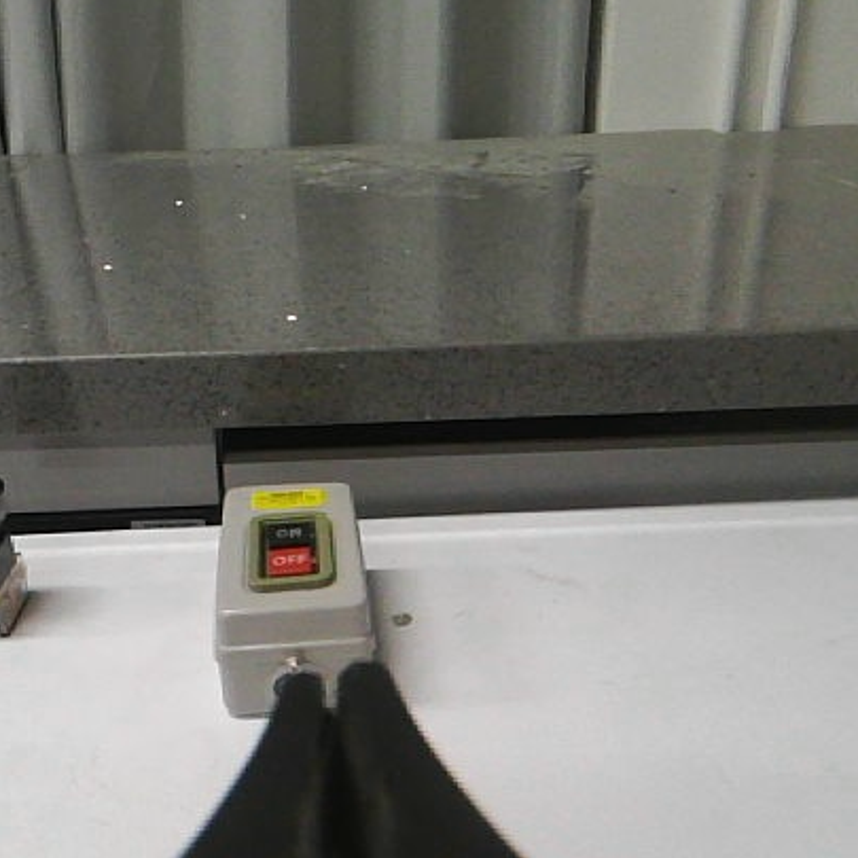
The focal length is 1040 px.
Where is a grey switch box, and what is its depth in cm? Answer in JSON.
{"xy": [293, 617], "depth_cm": 37.9}
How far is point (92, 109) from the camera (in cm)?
103.9
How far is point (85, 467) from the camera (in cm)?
53.1
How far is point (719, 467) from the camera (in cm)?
53.8
